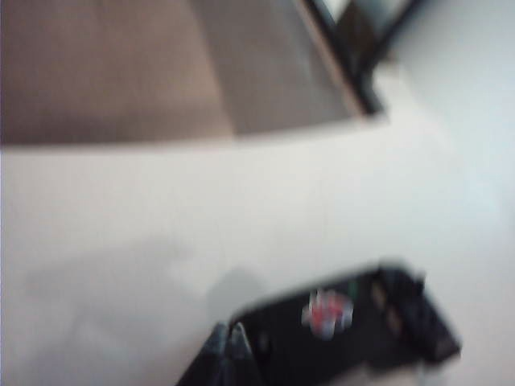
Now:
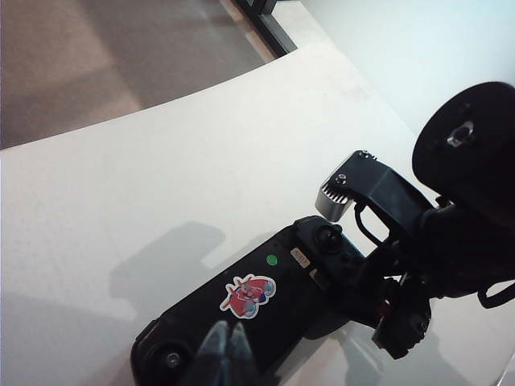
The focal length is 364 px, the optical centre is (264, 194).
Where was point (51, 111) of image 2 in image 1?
[163, 128]
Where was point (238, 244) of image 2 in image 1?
[322, 272]
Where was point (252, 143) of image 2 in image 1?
[347, 187]
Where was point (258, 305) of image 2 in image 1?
[334, 330]
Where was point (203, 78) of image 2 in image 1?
[296, 121]
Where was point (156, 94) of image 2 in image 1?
[252, 128]
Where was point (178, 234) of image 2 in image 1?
[273, 251]
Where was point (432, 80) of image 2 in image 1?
out of view
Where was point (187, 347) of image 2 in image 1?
[272, 346]
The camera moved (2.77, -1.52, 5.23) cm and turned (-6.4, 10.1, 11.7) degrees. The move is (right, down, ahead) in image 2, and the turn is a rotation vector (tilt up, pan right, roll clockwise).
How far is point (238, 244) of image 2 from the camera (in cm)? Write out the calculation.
Match in image 1: (322, 272)
Lens distortion: small
Without the rotation = (322, 272) rotated by (6.4, -10.1, -11.7) degrees = (267, 223)
Disparity in x = 267 - 238 = 29 px
Pixels from centre = 267 - 264 = 3 px
Depth = (focal length * move right - pixels from centre * move ahead) / disparity = (364 * 2.77 - 3 * 5.23) / 29 = (1008.28 - 15.69) / 29 = 992.59 / 29 = 34.2 cm
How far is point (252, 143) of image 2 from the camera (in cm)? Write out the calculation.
Match in image 1: (347, 187)
Lens distortion: small
Without the rotation = (347, 187) rotated by (6.4, -10.1, -11.7) degrees = (275, 137)
Disparity in x = 275 - 252 = 23 px
Pixels from centre = 275 - 264 = 11 px
Depth = (focal length * move right - pixels from centre * move ahead) / disparity = (364 * 2.77 - 11 * 5.23) / 23 = (1008.28 - 57.53) / 23 = 950.75 / 23 = 41.3 cm
